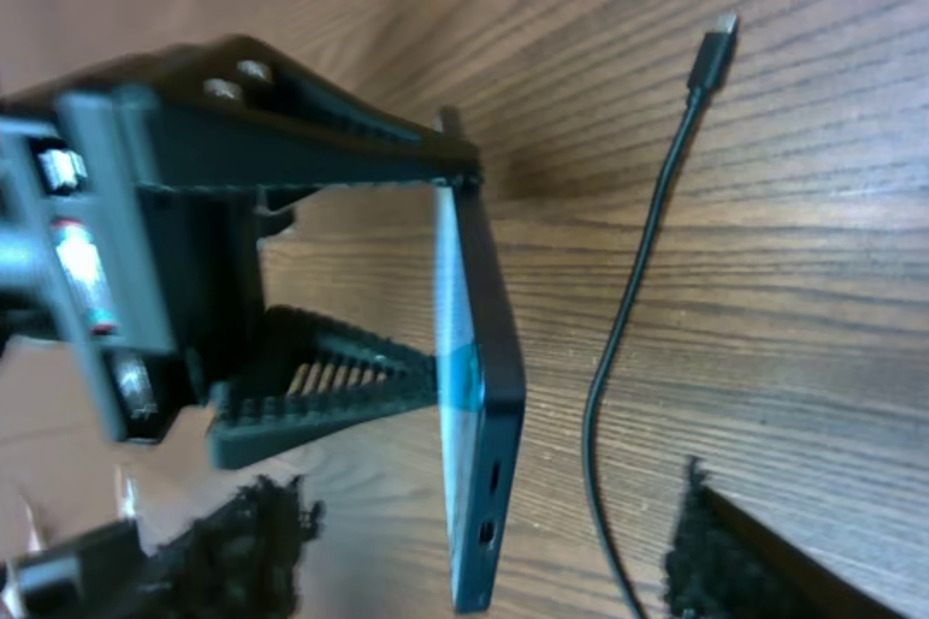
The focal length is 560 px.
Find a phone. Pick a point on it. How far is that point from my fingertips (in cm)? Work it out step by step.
Where the fingertips would meet: pixel (490, 511), depth ≈ 9.5 cm
Phone: pixel (480, 361), depth ≈ 9.4 cm
Forward = object depth − fingertip depth = 9.4 − 9.5 = -0.1 cm
Right of the fingertips ≈ -0.2 cm
Down from the fingertips ≈ -2.6 cm
Straight-line distance = √(forward² + right² + down²) = √((-0.1)² + (-0.2)² + (-2.6)²) = 2.6 cm
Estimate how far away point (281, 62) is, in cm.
15.4
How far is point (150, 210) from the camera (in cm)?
12.8
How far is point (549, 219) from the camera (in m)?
0.265
